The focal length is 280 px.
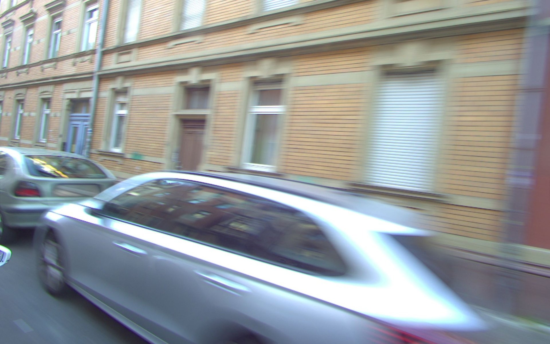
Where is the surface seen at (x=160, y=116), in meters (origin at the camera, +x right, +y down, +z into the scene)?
(-3.43, -1.79, 8.37)

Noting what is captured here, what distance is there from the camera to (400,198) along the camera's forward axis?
4.84 meters

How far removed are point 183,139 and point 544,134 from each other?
7.73 meters

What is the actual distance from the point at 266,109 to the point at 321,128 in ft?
5.43

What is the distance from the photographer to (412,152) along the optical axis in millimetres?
4989

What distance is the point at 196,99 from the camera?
8194mm

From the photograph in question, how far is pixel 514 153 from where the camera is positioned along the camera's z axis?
412 cm

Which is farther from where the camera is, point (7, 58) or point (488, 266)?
point (7, 58)

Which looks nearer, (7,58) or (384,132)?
(384,132)

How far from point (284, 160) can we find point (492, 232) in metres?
3.75

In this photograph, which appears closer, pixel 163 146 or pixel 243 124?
pixel 243 124

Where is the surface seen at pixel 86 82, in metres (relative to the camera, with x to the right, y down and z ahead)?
(-7.19, -3.56, 10.74)

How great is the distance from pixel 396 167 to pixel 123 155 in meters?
8.17

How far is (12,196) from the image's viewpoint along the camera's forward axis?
158 inches

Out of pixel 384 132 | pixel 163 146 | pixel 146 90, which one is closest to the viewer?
pixel 384 132

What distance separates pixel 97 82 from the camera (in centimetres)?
1023

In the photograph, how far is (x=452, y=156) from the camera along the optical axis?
4516 mm

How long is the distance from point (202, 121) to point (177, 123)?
88 centimetres

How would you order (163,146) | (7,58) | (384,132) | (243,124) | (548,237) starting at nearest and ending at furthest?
(548,237) → (384,132) → (243,124) → (163,146) → (7,58)

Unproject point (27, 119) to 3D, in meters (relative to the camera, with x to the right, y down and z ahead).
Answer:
(-11.99, -2.80, 13.61)

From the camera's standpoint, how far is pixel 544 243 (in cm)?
390

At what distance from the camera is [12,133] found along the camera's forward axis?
14.6 m

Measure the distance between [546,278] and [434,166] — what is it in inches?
78.4
